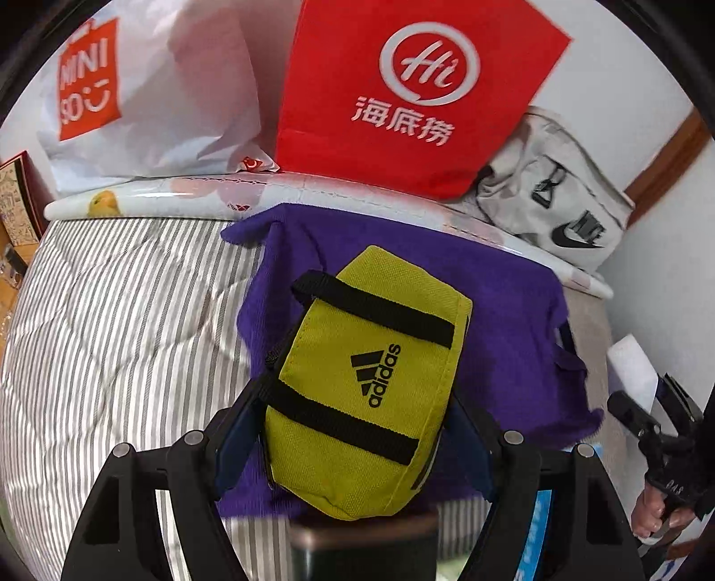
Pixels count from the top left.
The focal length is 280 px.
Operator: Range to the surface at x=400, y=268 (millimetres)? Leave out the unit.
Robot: 115
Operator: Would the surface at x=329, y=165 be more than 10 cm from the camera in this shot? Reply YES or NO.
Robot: YES
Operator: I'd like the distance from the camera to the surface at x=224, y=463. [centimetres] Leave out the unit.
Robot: 7
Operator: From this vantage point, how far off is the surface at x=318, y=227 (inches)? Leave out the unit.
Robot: 8
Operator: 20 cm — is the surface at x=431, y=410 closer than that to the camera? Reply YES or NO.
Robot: YES
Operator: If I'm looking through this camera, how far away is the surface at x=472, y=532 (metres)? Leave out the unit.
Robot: 0.16
